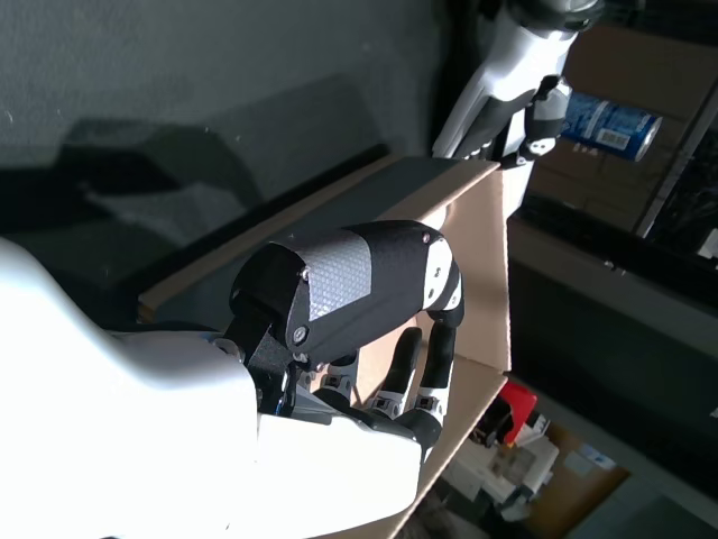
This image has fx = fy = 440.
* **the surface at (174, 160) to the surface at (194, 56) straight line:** 43 mm
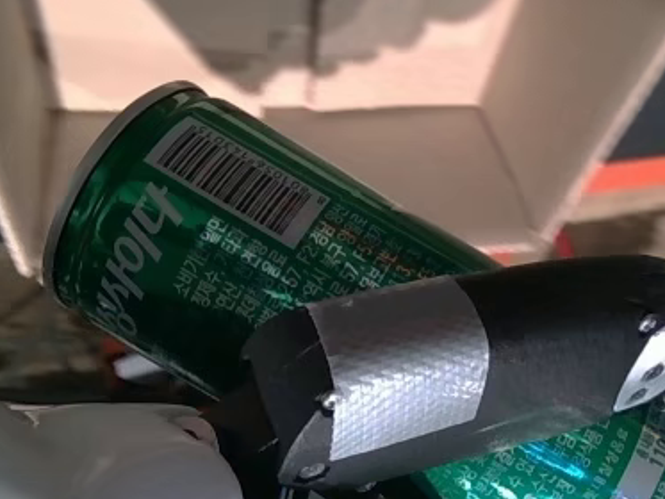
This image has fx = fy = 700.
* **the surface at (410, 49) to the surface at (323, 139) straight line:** 60 mm
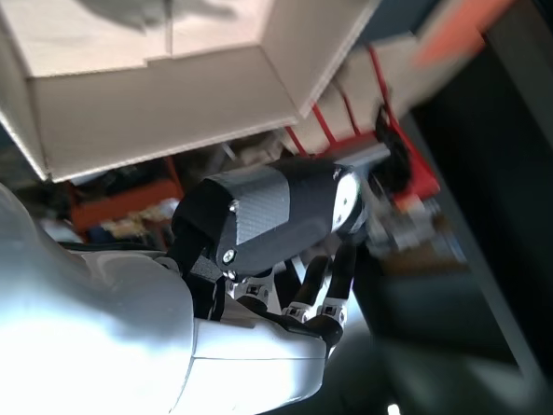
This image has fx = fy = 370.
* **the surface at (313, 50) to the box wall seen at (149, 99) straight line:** 146 mm
